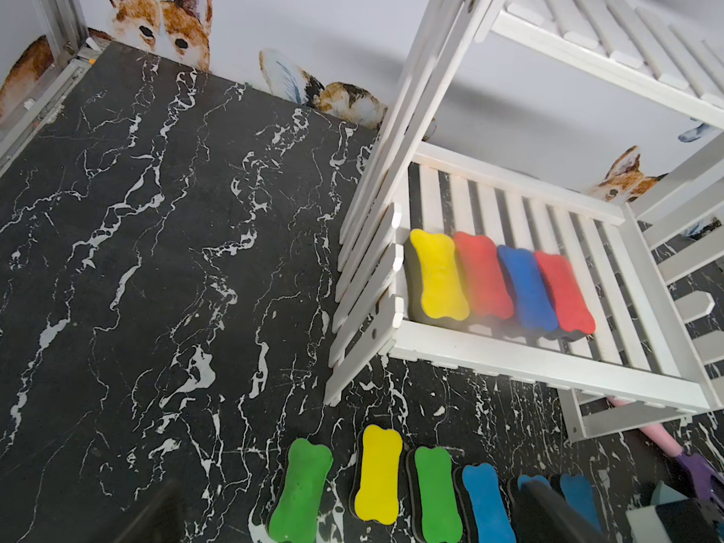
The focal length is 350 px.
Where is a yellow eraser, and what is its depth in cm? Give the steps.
Pixel: (375, 503)
Opposite edges: (360, 472), (398, 477)
Apparent size = sqrt((398 - 360)**2 + (477 - 472)**2) = 38 px
True size ~ 3.5 cm
Distance from the camera = focal length * true size / apparent size = 350 * 3.5 / 38 = 32.2 cm
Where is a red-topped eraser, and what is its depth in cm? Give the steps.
Pixel: (486, 293)
Opposite edges: (470, 235), (494, 317)
Apparent size = sqrt((494 - 470)**2 + (317 - 235)**2) = 85 px
True size ~ 6.6 cm
Distance from the camera = focal length * true size / apparent size = 350 * 6.6 / 85 = 27.2 cm
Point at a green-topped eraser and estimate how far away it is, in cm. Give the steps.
Pixel: (308, 461)
Opposite edges: (283, 488), (320, 498)
Apparent size = sqrt((320 - 283)**2 + (498 - 488)**2) = 38 px
True size ~ 3.1 cm
Distance from the camera = focal length * true size / apparent size = 350 * 3.1 / 38 = 28.6 cm
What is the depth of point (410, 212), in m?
0.313
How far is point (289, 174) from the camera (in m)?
0.467
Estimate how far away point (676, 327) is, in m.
0.314
